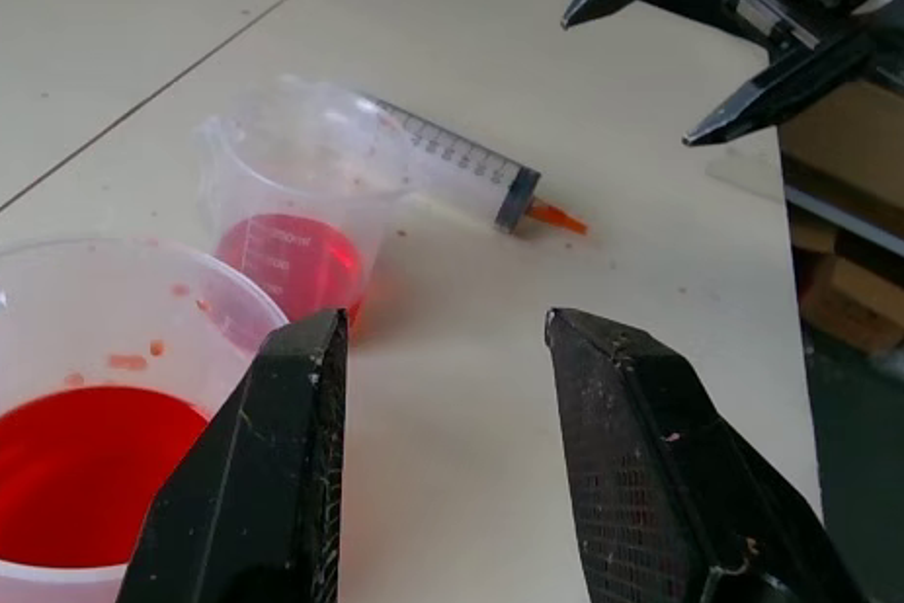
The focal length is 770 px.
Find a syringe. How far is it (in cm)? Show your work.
Location: (475, 180)
Edge pixels: (454, 206), (483, 146)
Apparent span = √((483 - 454)² + (206 - 146)²) = 67 px
Physical span ≈ 3.5 cm
Depth = focal length · physical span / apparent span = 770 · 3.5 / 67 = 40.2 cm
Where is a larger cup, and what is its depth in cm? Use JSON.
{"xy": [22, 322], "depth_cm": 20.8}
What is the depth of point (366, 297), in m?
0.355
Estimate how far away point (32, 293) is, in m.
0.206
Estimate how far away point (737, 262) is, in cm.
45.4
